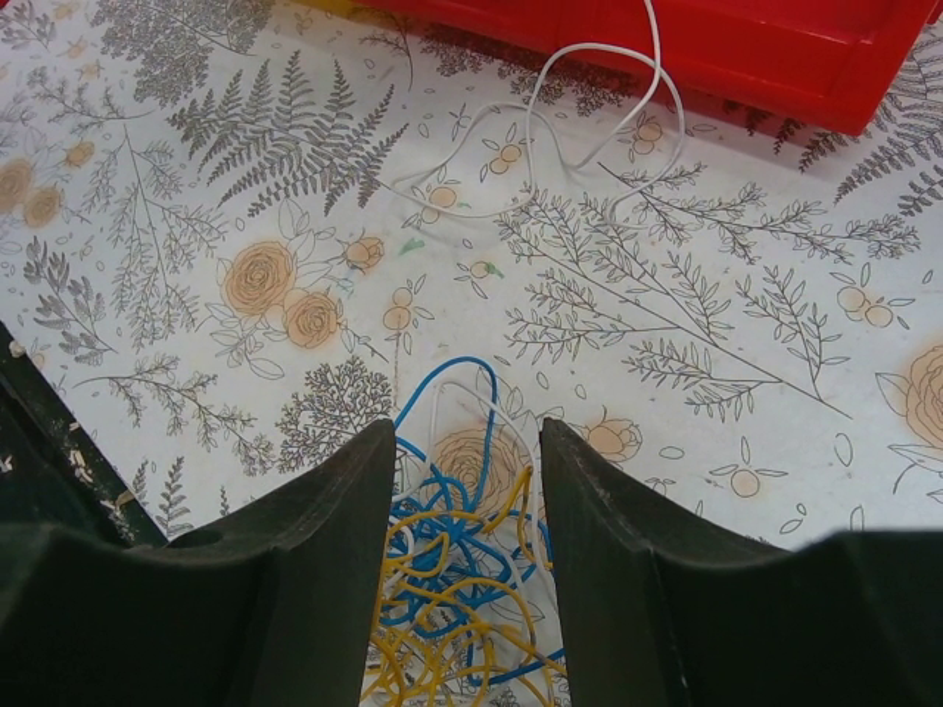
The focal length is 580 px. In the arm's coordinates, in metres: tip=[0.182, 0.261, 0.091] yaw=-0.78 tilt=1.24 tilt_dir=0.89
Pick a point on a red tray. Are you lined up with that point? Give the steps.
Red tray: at (817, 62)
Where the gripper would land if it went straight down: (526, 477)
Gap right in the image ≈ 0.112 m
Gap up in the image ≈ 0.125 m
Image right, in the arm's axes = (cos(yaw), sin(yaw)) = (cos(-0.78), sin(-0.78)) = (0.711, -0.703)
Image up, in the arm's axes = (-sin(yaw), cos(yaw)) = (0.703, 0.711)
Move = gap right * image right + gap up * image up = 0.112 * (0.711, -0.703) + 0.125 * (0.703, 0.711) = (0.168, 0.010) m
Target = tip + move = (0.182, 0.261) + (0.168, 0.010) = (0.350, 0.271) m
Distance to move = sqrt(0.168^2 + 0.010^2) = 0.168 m
Lined up (within 0.02 m)? 0.168 >= 0.02, so no
